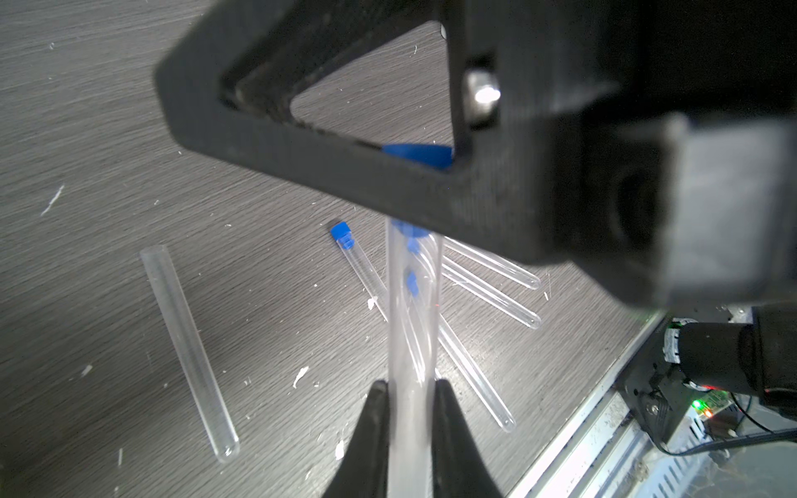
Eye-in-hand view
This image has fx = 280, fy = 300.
Operator: fingers to the uncapped tube how far
In cm, please.
Robot: About 18.4 cm
